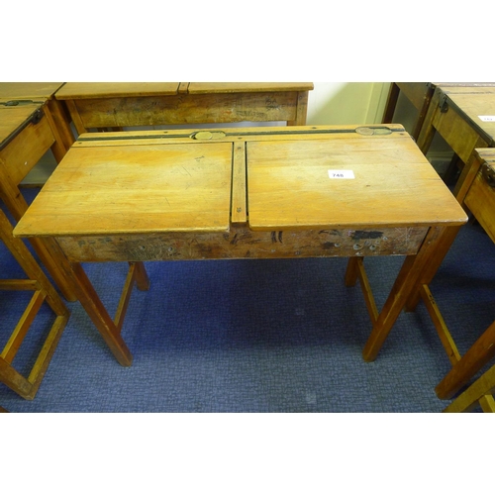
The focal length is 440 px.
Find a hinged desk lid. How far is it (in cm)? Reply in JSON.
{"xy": [346, 183], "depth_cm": 114.2}
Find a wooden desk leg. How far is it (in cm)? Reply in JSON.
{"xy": [402, 292], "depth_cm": 123.5}
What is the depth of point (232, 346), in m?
1.570
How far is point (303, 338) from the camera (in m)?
1.581
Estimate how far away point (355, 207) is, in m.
1.068
